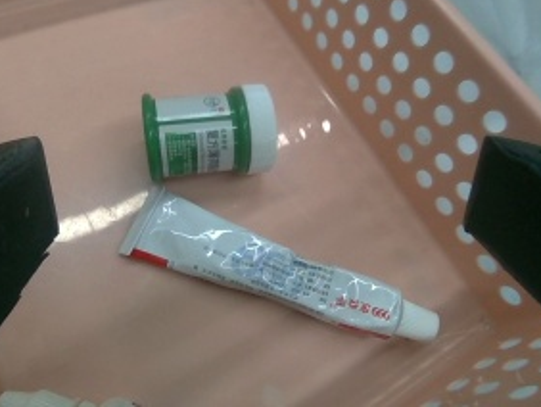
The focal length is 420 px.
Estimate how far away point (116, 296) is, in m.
0.173
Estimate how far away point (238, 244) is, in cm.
17.8
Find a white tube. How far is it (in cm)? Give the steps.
Pixel: (181, 239)
Edge pixels: (136, 219), (438, 319)
Size in pixels = sqrt((438 - 136)**2 + (319 - 219)**2) = 318 px
Real size ~ 13.4 cm
Depth = focal length * real size / size in pixels = 420 * 13.4 / 318 = 17.7 cm
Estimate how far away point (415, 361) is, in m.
0.178
